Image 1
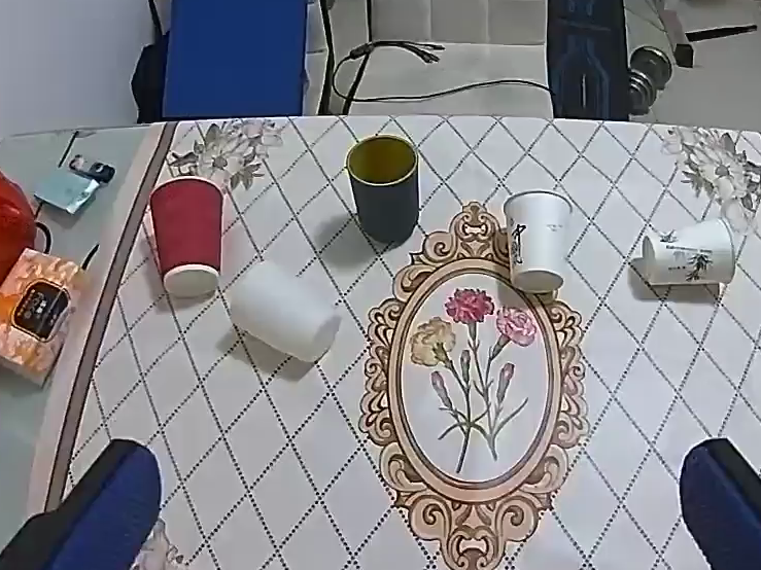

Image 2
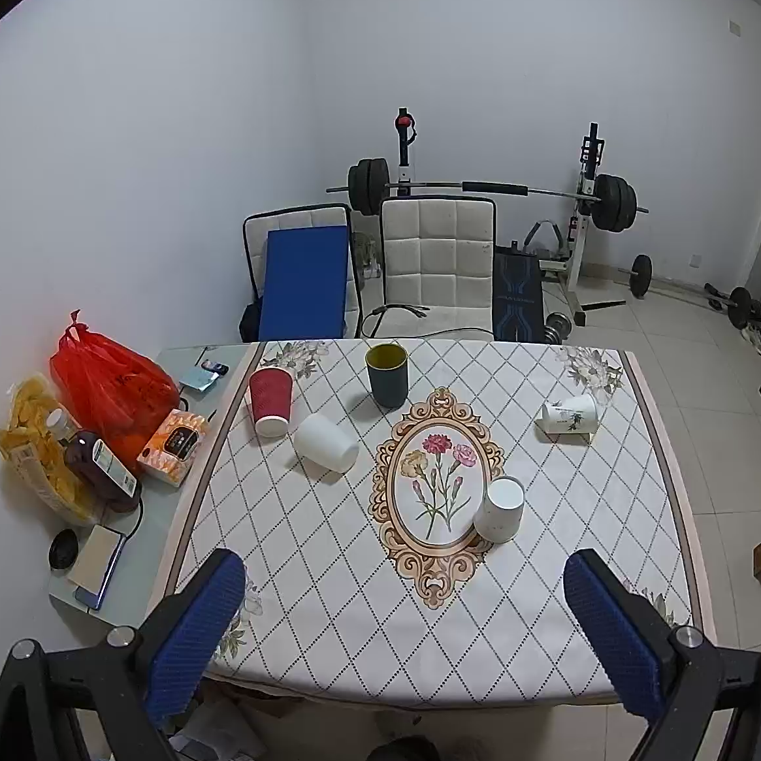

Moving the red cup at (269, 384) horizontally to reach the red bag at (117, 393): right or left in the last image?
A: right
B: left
B

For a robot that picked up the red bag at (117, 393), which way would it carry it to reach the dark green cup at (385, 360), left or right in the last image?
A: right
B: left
A

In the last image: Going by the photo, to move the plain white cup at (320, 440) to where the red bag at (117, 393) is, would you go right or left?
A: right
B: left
B

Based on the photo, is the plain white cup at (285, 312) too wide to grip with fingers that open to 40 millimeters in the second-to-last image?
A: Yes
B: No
A

